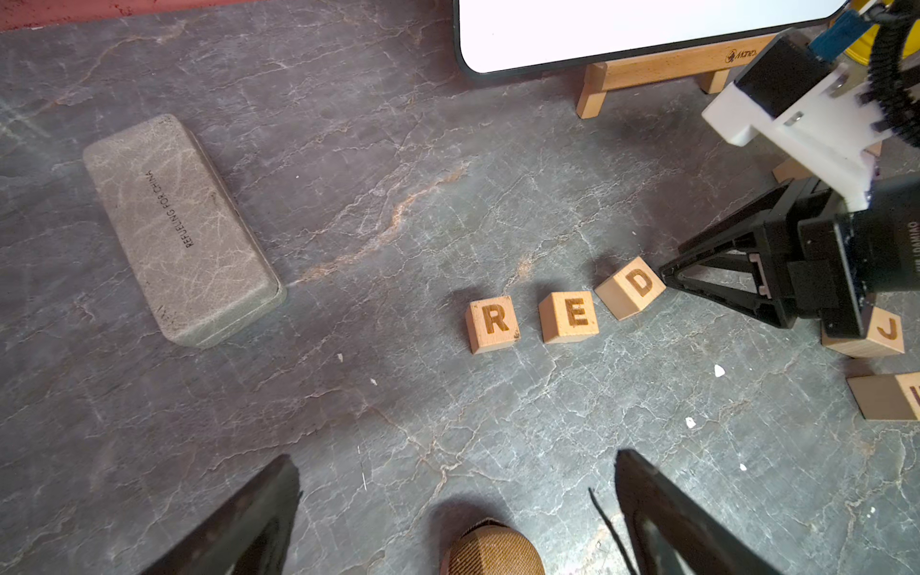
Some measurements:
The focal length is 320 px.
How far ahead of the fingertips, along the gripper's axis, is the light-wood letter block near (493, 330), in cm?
11.8 cm
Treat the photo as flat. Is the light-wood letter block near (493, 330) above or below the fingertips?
above
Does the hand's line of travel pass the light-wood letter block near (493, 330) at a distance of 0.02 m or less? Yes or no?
no
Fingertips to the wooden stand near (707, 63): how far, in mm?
384 mm
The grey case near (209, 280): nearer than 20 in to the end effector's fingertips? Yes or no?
yes
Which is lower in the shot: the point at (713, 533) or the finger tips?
the point at (713, 533)
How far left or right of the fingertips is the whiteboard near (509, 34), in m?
right 0.040 m
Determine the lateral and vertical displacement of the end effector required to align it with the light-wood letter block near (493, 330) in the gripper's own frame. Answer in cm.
right 2.5 cm, down 3.5 cm
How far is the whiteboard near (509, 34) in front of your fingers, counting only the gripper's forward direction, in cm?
23.6 cm
